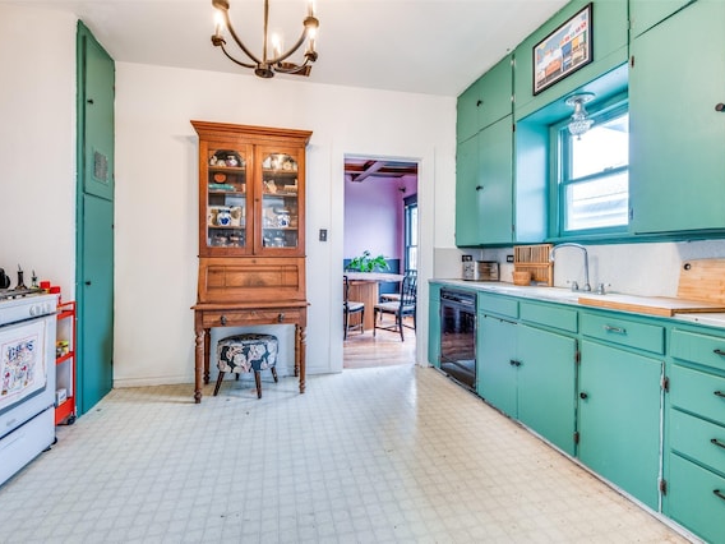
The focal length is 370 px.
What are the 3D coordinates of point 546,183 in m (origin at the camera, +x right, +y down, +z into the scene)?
(1.55, -0.75, 3.15)

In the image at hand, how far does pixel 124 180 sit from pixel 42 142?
73cm

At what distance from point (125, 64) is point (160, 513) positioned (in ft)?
11.3

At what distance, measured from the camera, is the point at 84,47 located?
8.44 feet

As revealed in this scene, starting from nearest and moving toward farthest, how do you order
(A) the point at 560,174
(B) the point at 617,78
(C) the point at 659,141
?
(C) the point at 659,141 < (B) the point at 617,78 < (A) the point at 560,174

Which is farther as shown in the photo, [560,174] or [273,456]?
[560,174]

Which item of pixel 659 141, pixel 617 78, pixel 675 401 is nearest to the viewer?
pixel 675 401

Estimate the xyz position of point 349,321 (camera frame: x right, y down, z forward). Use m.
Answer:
(-0.21, 0.73, 5.47)

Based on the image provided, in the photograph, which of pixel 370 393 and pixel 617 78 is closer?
pixel 617 78

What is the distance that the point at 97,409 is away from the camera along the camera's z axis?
2.68 meters

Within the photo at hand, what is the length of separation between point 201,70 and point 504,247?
10.7 ft

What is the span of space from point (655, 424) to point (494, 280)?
207 cm

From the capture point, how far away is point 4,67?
7.71 feet

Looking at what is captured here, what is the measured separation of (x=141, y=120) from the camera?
10.4 feet

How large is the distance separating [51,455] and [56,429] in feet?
1.19

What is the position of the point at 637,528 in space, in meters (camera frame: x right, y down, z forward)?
(1.18, 1.10, 1.61)

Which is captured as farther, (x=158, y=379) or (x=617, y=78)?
(x=158, y=379)

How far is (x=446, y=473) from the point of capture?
6.50ft

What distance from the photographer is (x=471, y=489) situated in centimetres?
185

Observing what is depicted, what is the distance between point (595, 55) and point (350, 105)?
210cm

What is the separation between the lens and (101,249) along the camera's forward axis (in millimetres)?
2855

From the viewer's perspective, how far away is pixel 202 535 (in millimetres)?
1507

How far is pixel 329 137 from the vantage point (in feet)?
11.8
